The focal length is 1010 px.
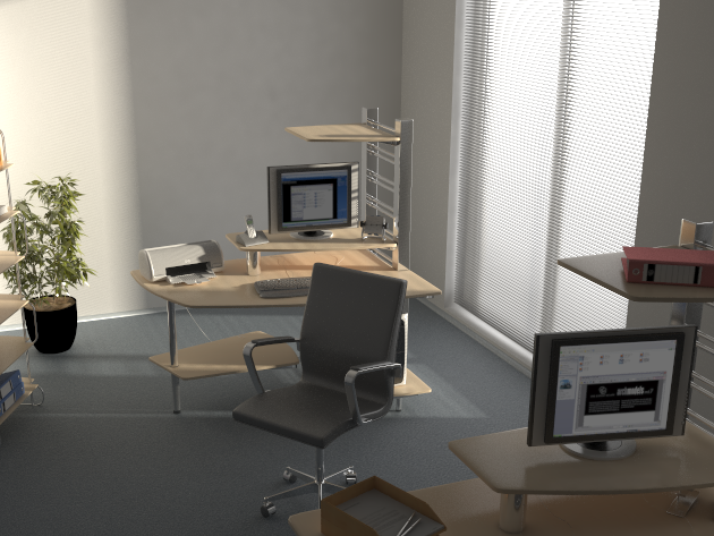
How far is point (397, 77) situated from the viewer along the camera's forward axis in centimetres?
733

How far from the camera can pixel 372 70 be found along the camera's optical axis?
285 inches

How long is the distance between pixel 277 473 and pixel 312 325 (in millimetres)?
804

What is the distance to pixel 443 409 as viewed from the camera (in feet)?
18.4

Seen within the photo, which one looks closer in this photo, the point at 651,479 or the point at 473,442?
the point at 651,479

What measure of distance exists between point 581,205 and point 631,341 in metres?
2.52

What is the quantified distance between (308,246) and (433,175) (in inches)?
70.5

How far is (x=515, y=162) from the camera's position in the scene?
614 centimetres

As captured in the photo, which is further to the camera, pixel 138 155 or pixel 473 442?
pixel 138 155

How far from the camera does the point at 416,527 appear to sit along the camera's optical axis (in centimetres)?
293

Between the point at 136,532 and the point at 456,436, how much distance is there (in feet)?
5.82

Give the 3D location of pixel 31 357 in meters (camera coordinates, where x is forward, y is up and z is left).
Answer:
(6.28, -0.57, 2.06)

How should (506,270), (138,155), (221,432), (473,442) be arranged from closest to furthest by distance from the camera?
(473,442) < (221,432) < (506,270) < (138,155)

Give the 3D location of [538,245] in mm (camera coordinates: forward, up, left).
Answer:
(5950, 131, -1068)

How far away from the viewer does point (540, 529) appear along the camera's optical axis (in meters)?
3.06

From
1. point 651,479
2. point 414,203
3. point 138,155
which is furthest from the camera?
point 414,203

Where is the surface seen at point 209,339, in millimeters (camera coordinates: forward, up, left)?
(5994, -429, 887)

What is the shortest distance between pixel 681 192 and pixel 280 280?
205 centimetres

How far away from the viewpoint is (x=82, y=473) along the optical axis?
4.85 meters

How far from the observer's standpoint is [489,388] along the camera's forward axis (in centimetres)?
588

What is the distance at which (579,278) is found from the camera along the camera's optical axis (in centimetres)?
560

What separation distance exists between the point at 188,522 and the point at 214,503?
0.63 feet

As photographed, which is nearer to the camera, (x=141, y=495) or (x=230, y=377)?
(x=141, y=495)
